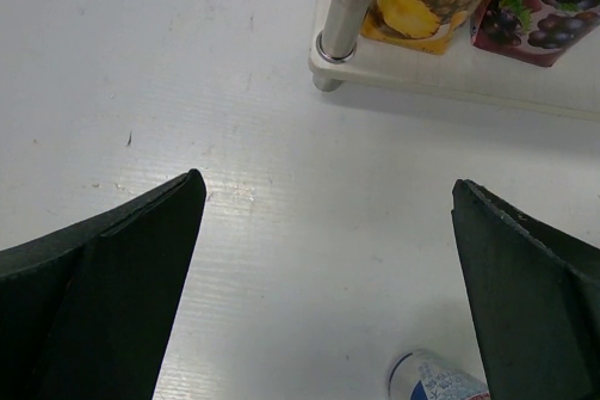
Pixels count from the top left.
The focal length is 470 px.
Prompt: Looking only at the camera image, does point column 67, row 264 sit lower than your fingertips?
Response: yes

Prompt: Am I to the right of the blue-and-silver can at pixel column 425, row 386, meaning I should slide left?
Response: no

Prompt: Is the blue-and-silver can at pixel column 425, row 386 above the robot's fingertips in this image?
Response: no

